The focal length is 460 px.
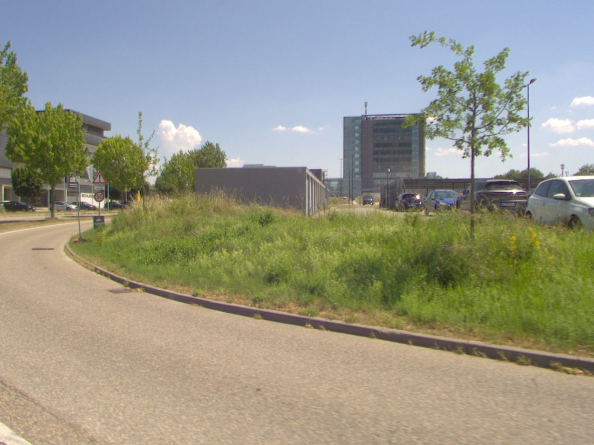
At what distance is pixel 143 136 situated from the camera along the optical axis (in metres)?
17.8

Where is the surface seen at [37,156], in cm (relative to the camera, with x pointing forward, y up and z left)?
(3275, 473, 1941)

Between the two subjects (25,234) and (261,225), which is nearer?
(261,225)

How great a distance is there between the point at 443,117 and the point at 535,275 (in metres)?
2.62

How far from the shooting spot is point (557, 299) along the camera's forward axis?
6.10 meters

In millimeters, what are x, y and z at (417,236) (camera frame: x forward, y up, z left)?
(9486, -265, -2410)

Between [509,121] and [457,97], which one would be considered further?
[457,97]

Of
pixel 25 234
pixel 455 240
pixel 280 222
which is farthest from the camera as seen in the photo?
pixel 25 234

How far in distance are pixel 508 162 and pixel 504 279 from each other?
2510mm

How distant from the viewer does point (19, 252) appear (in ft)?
50.3

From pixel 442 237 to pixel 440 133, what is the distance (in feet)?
7.22

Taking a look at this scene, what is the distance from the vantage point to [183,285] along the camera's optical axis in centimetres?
876

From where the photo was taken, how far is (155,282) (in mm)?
9133

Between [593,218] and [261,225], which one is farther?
[261,225]

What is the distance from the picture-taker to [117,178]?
47651 mm

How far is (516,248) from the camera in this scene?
7.04 meters

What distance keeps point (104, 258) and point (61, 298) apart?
16.0 feet

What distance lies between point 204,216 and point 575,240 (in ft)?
37.6

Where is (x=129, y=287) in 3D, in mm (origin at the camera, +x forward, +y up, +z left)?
(9536, -1330, 3586)

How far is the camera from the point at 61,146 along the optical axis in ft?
109

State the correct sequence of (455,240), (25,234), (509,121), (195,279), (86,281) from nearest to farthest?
(509,121)
(455,240)
(195,279)
(86,281)
(25,234)

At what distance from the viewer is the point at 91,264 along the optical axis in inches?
470

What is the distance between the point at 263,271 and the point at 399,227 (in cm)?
316
